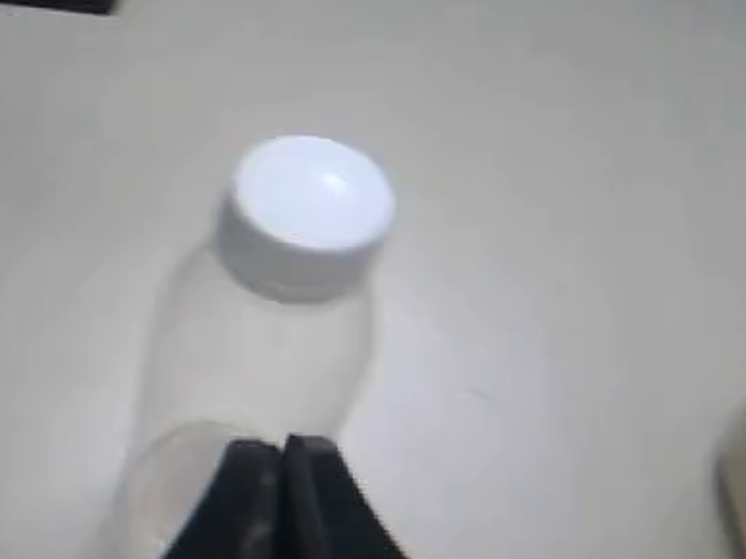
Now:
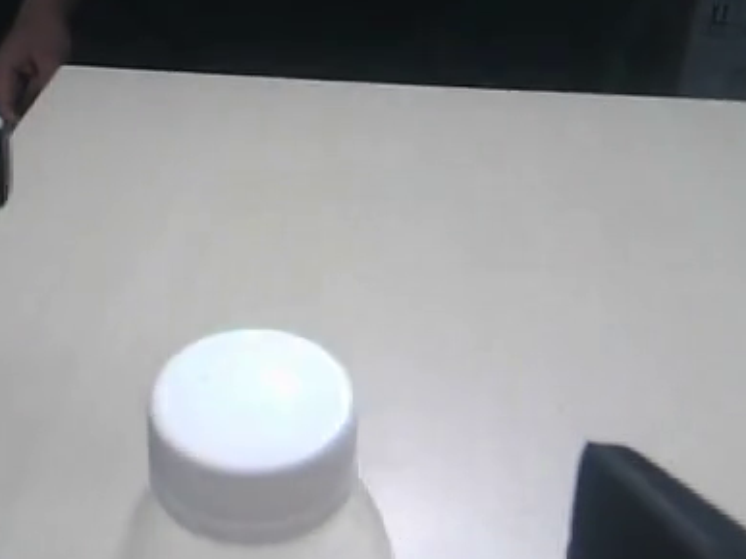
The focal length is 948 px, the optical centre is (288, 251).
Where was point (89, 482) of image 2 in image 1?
[87, 237]
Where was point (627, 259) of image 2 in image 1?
[584, 109]
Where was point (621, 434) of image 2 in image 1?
[549, 262]
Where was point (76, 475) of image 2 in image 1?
[75, 229]
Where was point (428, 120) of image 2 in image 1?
out of view
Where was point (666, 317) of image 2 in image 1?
[606, 167]
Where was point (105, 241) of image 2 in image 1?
hidden
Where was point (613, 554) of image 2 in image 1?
on the gripper
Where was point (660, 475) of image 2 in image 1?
on the gripper
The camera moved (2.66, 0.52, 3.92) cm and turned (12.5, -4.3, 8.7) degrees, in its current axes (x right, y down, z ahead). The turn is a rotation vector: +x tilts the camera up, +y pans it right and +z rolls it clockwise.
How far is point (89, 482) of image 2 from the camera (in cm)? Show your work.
In image 1: (87, 237)
Lens distortion: small
With the camera's turn undone = (87, 237) rotated by (-12.5, 4.3, -8.7) degrees = (172, 471)
Disparity in x = 172 - 89 = 83 px
Pixels from centre = 172 - 288 = -116 px
Depth = (focal length * move right - pixels from centre * move ahead) / disparity = (948 * 2.66 - (-116) * 3.92) / 83 = (2521.68 - (-454.72)) / 83 = 2976.4 / 83 = 35.9 cm
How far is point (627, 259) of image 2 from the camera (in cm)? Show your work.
In image 1: (584, 109)
Lens distortion: small
With the camera's turn undone = (584, 109) rotated by (-12.5, 4.3, -8.7) degrees = (650, 266)
Disparity in x = 650 - 627 = 23 px
Pixels from centre = 650 - 288 = 362 px
Depth = (focal length * move right - pixels from centre * move ahead) / disparity = (948 * 2.66 - 362 * 3.92) / 23 = (2521.68 - 1419.04) / 23 = 1102.64 / 23 = 47.9 cm
